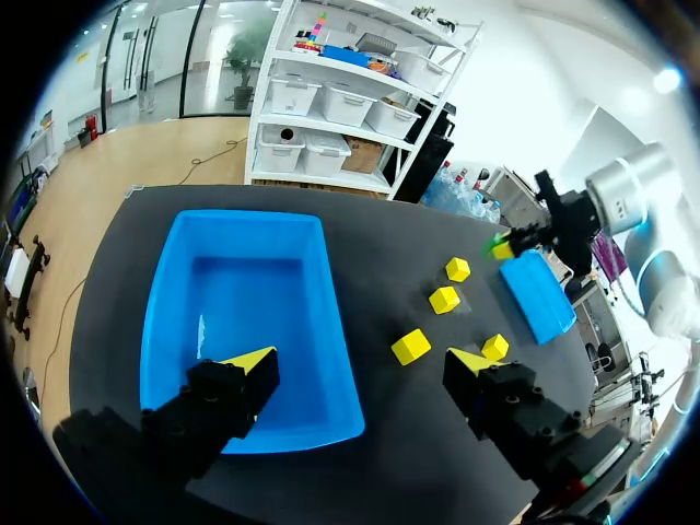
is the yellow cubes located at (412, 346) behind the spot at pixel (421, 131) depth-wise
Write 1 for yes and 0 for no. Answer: 0
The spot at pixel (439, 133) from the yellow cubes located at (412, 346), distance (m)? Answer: Roughly 1.813 m
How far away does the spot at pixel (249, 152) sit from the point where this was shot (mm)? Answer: Roughly 1179 mm
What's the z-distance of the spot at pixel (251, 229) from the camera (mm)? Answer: Roughly 237 mm
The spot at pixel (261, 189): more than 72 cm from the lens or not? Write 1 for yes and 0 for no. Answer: 0
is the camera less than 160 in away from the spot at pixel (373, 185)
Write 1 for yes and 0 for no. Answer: 1
